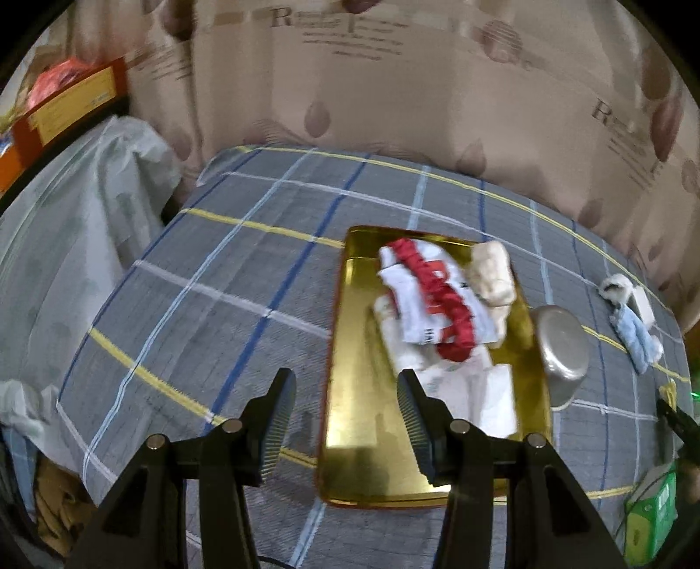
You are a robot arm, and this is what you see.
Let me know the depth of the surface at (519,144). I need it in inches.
12.6 inches.

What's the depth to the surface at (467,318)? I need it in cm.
17.6 centimetres.

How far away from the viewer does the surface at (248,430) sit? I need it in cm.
7.4 centimetres.

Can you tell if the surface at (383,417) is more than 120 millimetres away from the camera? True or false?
True.

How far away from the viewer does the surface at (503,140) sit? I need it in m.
0.326 metres.

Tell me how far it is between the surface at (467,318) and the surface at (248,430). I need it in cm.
15.7 centimetres.

